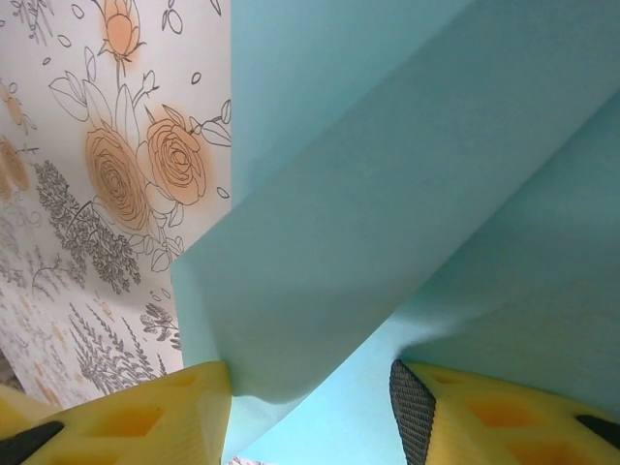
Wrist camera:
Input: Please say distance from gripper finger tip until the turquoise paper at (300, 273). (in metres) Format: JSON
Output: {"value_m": 0.03}
